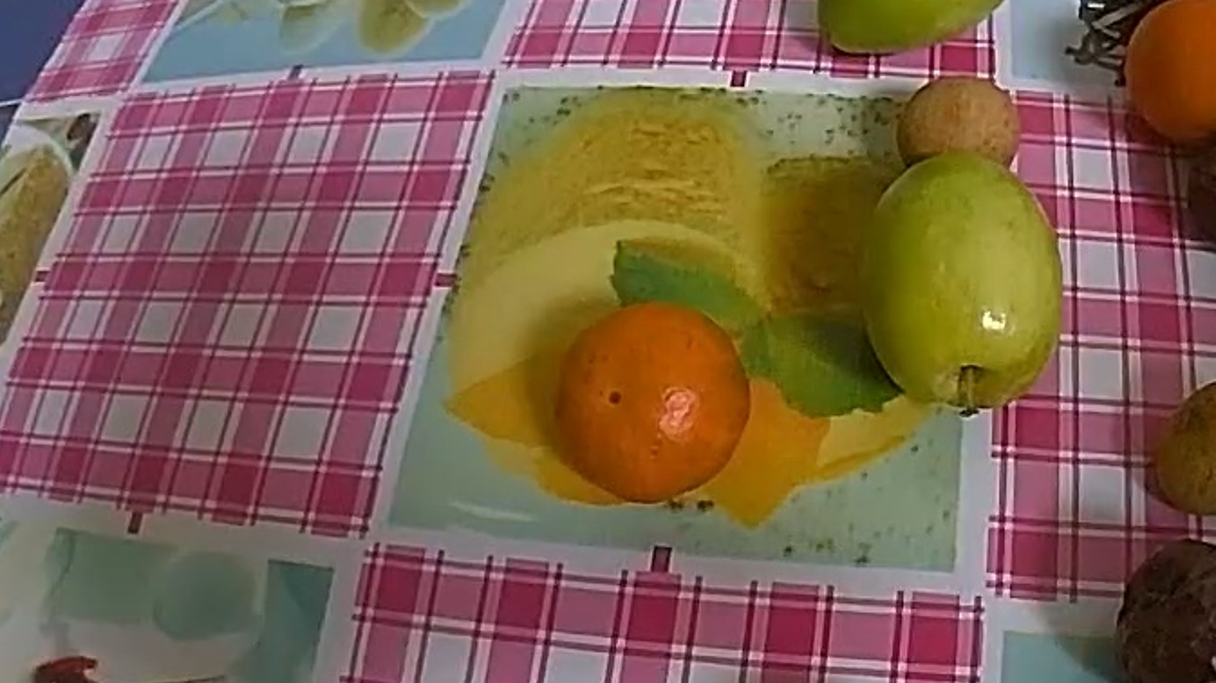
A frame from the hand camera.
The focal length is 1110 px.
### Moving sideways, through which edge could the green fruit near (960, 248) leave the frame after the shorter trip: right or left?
right

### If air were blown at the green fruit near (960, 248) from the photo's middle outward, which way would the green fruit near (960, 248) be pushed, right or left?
right

